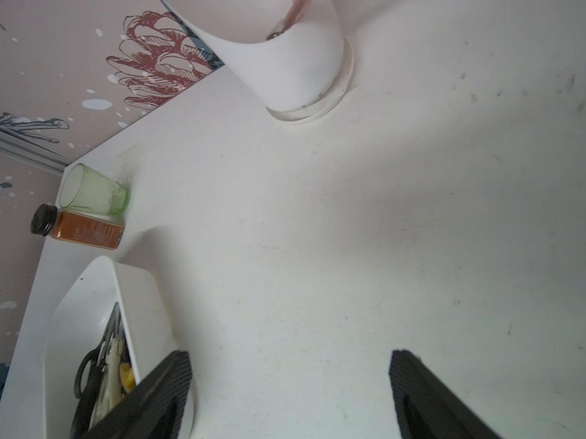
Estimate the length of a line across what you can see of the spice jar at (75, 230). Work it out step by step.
Real size ≈ 4.0 cm
Endpoints: (73, 241), (80, 214)
Size in pixels = √((80 − 73)² + (241 − 214)²) = 28 px
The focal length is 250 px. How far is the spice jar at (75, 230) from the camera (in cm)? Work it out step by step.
Depth = focal length × real size ÷ size in pixels = 250 × 4.0 ÷ 28 = 35.7 cm
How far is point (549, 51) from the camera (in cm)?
20.0
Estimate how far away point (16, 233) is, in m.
0.594
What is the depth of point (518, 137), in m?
0.192
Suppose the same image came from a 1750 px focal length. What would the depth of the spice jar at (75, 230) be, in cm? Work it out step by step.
Depth = focal length × real size ÷ size in pixels = 1750 × 4.0 ÷ 28 = 250.0 cm
